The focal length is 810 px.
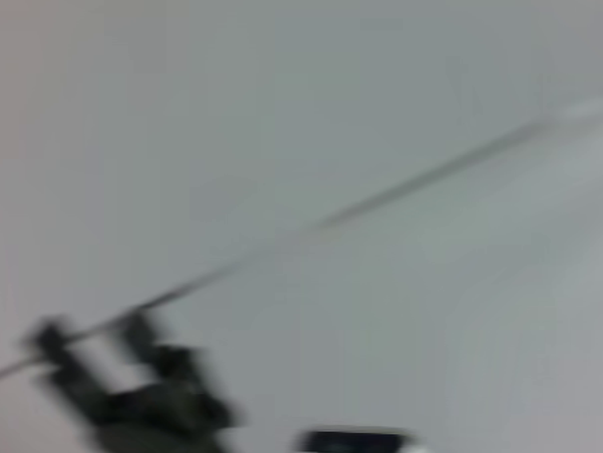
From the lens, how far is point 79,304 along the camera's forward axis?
710 millimetres

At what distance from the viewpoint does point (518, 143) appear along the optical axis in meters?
0.77

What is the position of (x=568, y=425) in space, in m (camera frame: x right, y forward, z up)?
(0.225, 0.703, -0.168)

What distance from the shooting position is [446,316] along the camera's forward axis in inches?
28.48

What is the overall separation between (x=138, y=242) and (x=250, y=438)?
0.20 metres

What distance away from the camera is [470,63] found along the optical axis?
0.80m

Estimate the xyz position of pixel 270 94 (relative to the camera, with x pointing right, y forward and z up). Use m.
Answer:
(-0.030, 0.778, 0.127)

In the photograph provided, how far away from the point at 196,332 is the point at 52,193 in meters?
0.19

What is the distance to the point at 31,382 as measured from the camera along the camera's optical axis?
686mm

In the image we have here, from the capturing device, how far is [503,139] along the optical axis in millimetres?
773

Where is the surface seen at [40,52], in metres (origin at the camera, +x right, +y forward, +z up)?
(-0.252, 0.779, 0.168)

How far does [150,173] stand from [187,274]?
10.4 cm

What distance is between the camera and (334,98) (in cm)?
77.9

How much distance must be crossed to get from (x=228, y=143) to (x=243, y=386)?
0.23 metres

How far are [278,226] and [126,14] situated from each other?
26.4 centimetres

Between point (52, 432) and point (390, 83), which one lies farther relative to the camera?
point (390, 83)

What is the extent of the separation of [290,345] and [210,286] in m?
0.09

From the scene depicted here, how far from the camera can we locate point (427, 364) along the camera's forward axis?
27.97 inches

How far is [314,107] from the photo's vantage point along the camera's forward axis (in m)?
0.78
